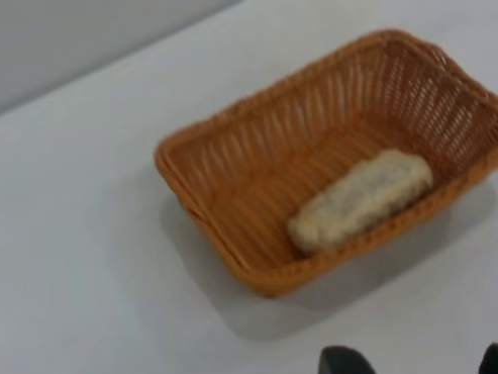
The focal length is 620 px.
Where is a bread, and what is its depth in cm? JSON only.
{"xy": [363, 199], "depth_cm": 55.4}
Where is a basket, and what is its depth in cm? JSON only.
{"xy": [206, 172], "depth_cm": 62.2}
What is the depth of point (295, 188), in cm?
62.8
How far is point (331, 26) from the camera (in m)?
0.80
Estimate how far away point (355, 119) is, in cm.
67.2
